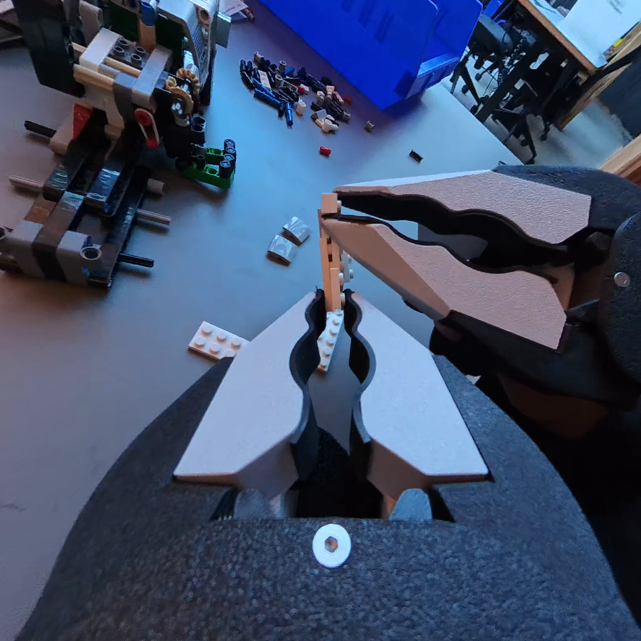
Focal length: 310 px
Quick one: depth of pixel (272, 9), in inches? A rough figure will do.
Its depth is about 15 in.
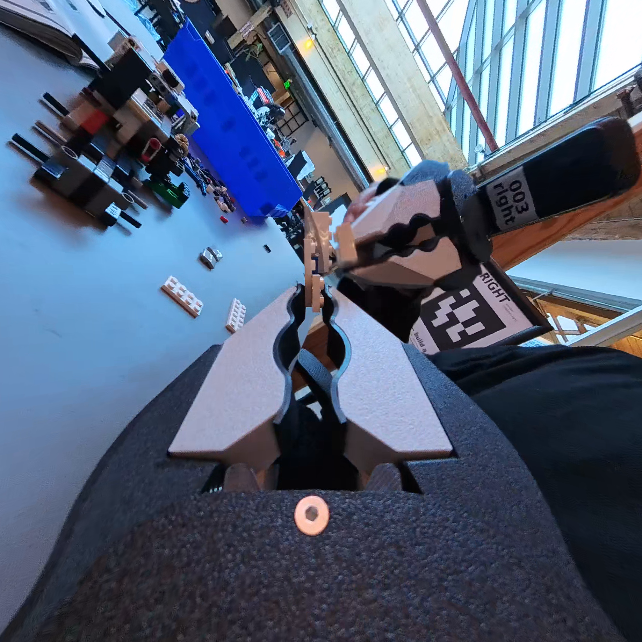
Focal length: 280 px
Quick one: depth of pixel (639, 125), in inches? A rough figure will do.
Its depth is about 30 in.
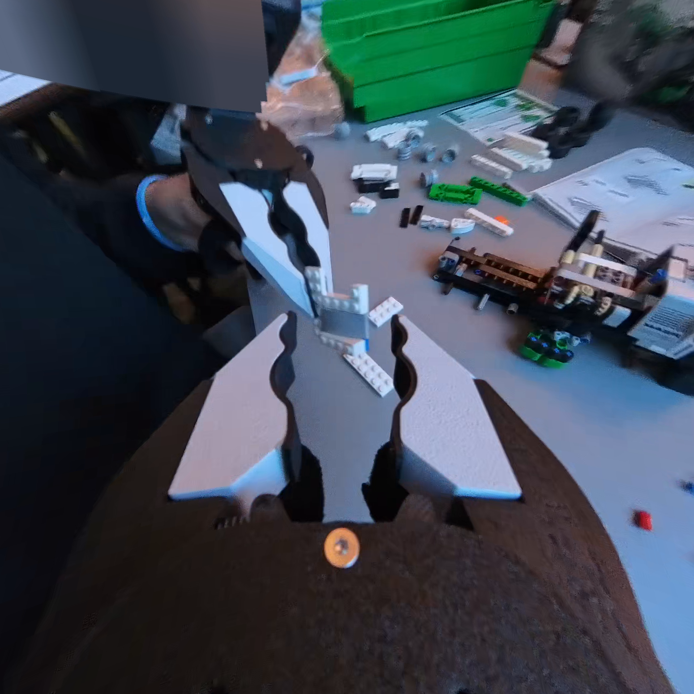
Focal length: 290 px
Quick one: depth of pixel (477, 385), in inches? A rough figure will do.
Its depth is about 4 in.
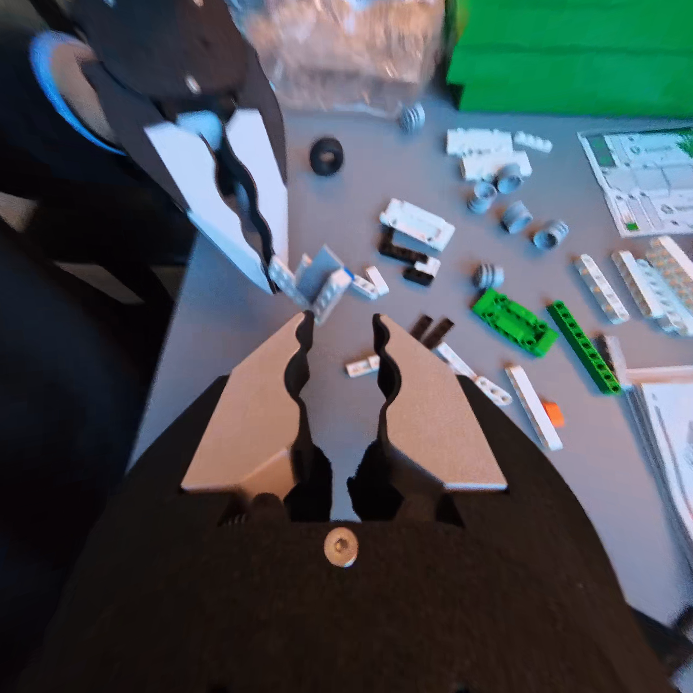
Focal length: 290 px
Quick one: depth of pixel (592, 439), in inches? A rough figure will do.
Its depth is about 7 in.
